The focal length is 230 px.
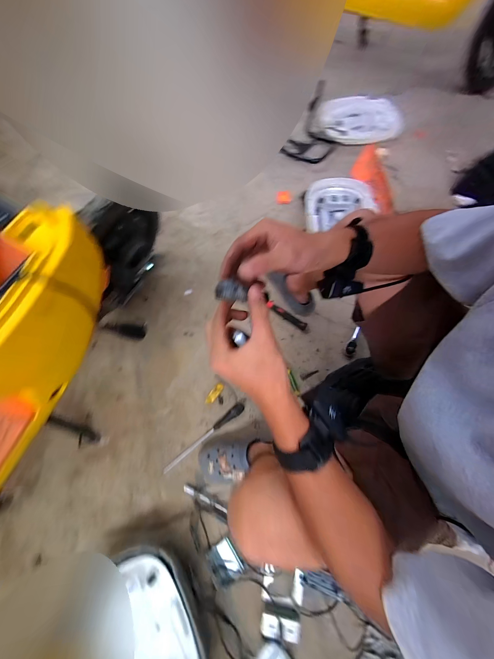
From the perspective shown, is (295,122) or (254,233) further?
(295,122)

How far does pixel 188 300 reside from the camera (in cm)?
85.1

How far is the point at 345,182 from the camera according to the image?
88.9 cm

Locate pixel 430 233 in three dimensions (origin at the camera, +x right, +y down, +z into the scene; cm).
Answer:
(24.1, -12.6, 30.3)

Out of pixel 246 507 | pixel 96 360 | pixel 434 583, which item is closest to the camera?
pixel 434 583

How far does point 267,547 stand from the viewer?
0.870ft

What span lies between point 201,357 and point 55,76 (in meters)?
1.404

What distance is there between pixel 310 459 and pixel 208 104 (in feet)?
5.088

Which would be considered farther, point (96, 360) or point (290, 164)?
point (290, 164)

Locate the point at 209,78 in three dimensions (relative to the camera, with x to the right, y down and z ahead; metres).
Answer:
(-0.163, -1.088, 1.002)

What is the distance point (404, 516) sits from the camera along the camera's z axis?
12.37 inches

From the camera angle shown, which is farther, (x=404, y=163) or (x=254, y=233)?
(x=404, y=163)

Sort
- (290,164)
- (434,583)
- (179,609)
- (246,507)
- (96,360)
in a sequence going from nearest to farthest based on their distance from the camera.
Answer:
(434,583)
(246,507)
(179,609)
(96,360)
(290,164)

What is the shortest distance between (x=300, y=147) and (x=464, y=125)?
0.759 meters

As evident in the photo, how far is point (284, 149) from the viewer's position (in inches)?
42.14

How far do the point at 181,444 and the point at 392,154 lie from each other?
145.2 cm

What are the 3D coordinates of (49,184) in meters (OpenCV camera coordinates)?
(-0.869, -0.637, 1.016)

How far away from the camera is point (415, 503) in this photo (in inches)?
12.85

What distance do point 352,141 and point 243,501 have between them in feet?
4.721

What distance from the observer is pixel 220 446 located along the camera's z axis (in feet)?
2.180

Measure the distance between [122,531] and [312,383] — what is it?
69.5cm

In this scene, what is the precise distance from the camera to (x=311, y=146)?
3.396 ft

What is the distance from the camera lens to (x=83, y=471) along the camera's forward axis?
0.695 m
